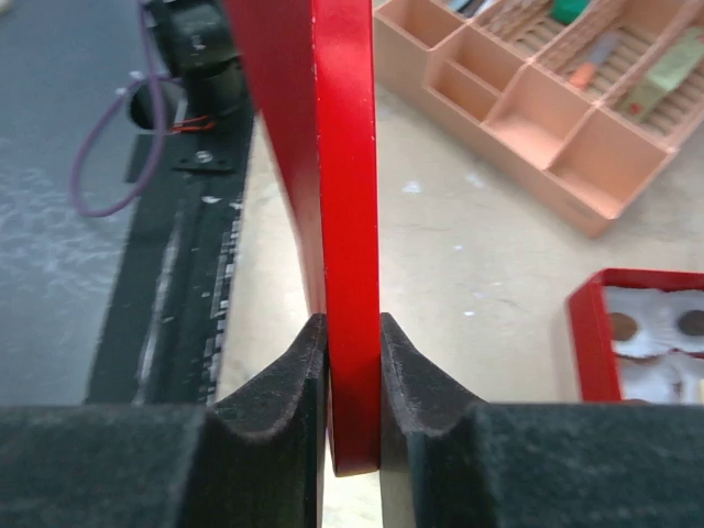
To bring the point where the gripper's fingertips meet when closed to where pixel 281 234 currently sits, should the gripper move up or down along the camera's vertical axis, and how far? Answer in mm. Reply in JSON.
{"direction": "up", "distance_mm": 48}

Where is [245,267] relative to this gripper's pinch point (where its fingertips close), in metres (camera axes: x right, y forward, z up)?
(-0.106, 0.329, 0.014)

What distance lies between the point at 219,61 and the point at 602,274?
41.0cm

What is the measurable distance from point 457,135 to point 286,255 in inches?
9.39

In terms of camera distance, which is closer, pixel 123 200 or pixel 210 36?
pixel 210 36

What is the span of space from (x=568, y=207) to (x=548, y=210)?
2.5 cm

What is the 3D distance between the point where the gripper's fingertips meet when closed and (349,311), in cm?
4.8

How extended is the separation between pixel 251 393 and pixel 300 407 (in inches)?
0.48

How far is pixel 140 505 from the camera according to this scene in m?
0.030

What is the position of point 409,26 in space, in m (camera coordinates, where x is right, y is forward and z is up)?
(0.067, 0.557, 0.276)

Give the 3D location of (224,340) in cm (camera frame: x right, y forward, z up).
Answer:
(-11.8, 44.5, -7.1)

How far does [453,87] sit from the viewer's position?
20.80 inches

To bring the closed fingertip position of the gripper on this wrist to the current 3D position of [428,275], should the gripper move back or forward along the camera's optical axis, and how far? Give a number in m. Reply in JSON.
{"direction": "forward", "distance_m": 0.326}

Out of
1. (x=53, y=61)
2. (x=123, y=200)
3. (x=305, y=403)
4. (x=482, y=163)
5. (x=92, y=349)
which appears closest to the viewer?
(x=305, y=403)

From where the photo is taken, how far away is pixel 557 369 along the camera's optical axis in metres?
0.435

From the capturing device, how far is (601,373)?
39.0 cm

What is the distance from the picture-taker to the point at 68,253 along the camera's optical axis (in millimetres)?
475

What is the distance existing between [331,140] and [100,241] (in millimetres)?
465

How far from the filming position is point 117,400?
412 millimetres

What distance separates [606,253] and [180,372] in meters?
0.433

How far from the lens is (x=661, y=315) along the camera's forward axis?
0.437 metres

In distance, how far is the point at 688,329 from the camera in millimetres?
434

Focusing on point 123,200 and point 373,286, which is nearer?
point 373,286

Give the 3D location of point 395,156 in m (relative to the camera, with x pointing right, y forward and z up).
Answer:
(0.049, 0.538, 0.120)

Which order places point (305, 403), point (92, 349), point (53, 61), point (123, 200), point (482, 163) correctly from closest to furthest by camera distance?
1. point (305, 403)
2. point (92, 349)
3. point (123, 200)
4. point (482, 163)
5. point (53, 61)

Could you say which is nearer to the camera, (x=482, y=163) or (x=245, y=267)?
(x=245, y=267)

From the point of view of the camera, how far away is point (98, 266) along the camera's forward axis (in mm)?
470
